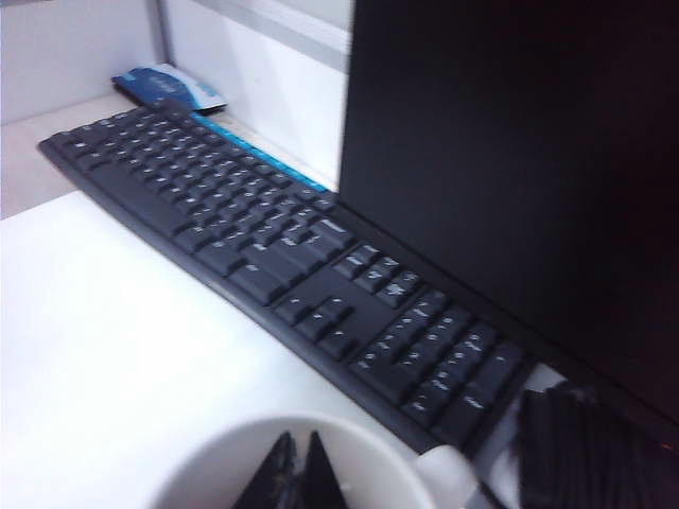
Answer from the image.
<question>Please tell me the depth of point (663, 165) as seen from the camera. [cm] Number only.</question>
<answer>15.3</answer>
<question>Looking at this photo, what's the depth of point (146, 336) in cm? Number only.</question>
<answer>31.4</answer>
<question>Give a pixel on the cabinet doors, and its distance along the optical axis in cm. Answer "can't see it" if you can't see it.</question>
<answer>can't see it</answer>
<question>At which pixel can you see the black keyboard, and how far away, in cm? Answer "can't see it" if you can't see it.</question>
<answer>(277, 249), 35.0 centimeters</answer>
